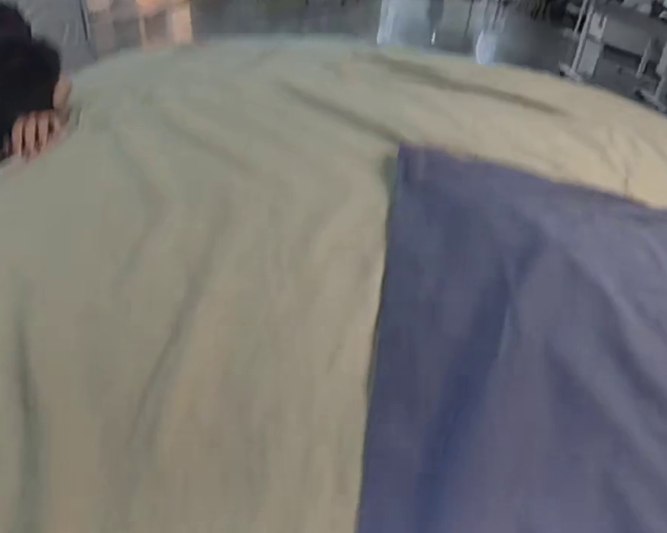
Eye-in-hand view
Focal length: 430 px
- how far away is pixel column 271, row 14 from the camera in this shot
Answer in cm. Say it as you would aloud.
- four hundred twenty-six centimetres
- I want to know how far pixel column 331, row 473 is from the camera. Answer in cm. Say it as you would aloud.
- twenty-one centimetres
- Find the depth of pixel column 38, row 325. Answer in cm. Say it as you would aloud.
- twenty-nine centimetres
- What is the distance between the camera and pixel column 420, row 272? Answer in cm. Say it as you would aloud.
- thirty-two centimetres
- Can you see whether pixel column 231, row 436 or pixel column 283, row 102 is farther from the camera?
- pixel column 283, row 102
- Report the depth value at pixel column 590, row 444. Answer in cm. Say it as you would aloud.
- twenty-two centimetres
